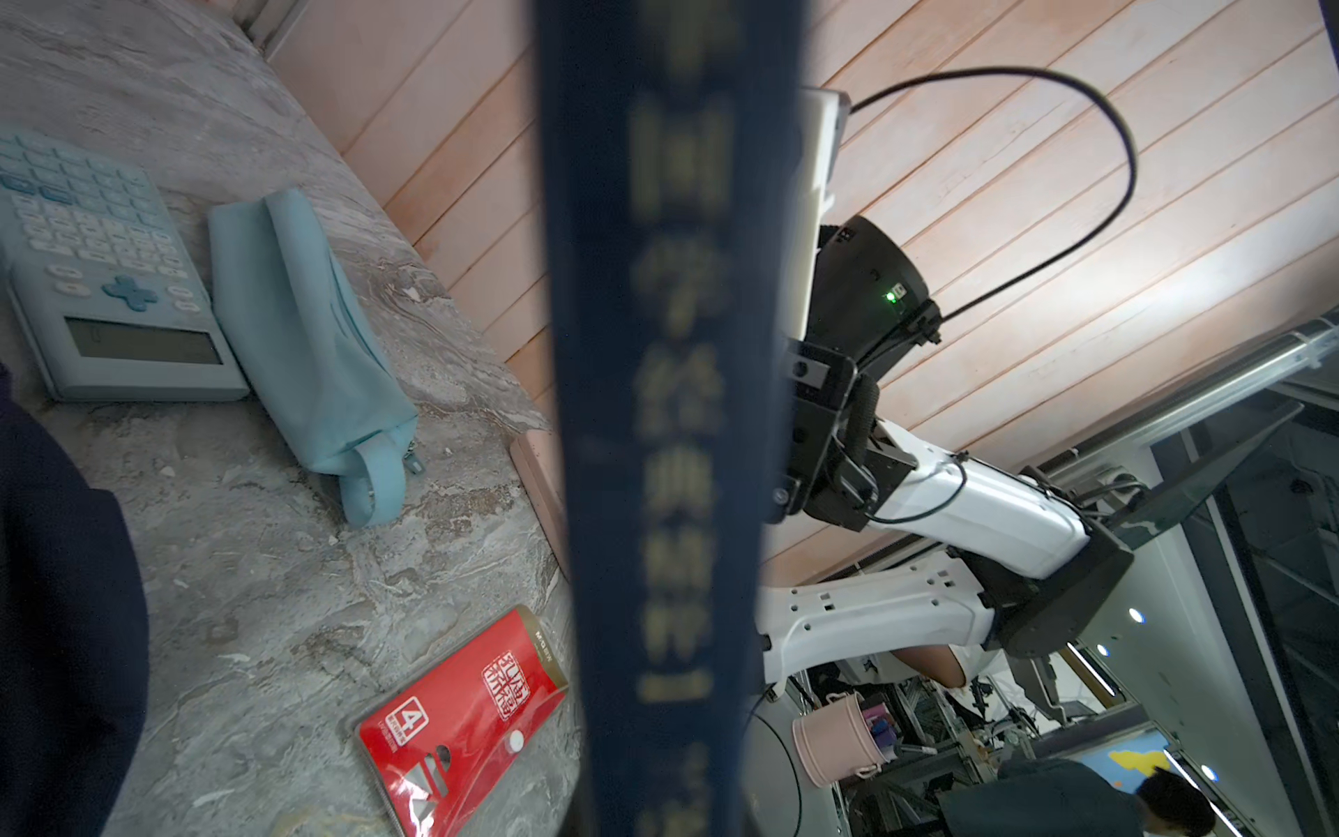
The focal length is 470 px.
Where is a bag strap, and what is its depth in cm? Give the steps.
Pixel: (369, 492)
Edge pixels: (340, 485), (404, 474)
Apparent span = √((404 - 340)² + (485 - 474)²) = 65 px
Actual span ≈ 4.5 cm
Distance from the camera = focal length · actual span / apparent span = 470 · 4.5 / 65 = 32.5 cm
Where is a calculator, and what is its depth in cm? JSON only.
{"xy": [109, 298], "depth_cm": 25.0}
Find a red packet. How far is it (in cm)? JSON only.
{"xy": [443, 739], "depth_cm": 28.7}
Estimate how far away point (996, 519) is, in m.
0.340
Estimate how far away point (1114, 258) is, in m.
0.584
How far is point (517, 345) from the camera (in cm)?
67.6
